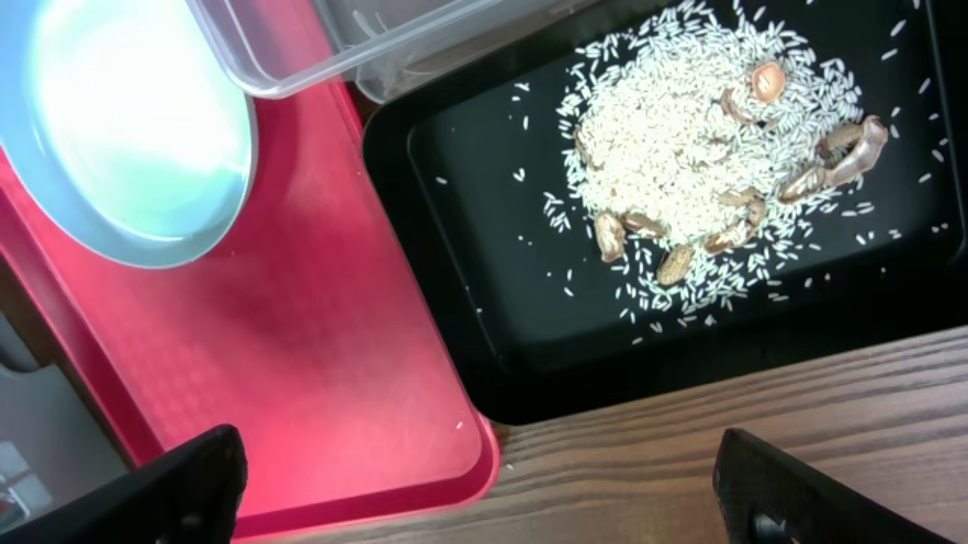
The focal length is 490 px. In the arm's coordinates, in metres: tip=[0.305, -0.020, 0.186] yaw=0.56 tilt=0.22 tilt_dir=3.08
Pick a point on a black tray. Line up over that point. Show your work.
Black tray: pixel (549, 361)
Where the gripper would land: (543, 233)
Offset right in the picture: about 0.008 m
Offset up in the picture: about -0.080 m
Picture right, in the arm's axes = (cos(yaw), sin(yaw)) = (cos(0.56), sin(0.56)) = (0.847, 0.531)
Picture up, in the arm's axes = (-sin(yaw), cos(yaw)) = (-0.531, 0.847)
Move = offset right * picture right + offset up * picture up = 0.008 * (0.847, 0.531) + (-0.080) * (-0.531, 0.847) = (0.049, -0.064) m
Target = tip + move = (0.305, -0.020) + (0.049, -0.064) = (0.354, -0.084) m
Length of the move = sqrt(0.049^2 + (-0.064)^2) = 0.081 m
Lined up already (within 0.02 m)? 0.081 >= 0.02, so no
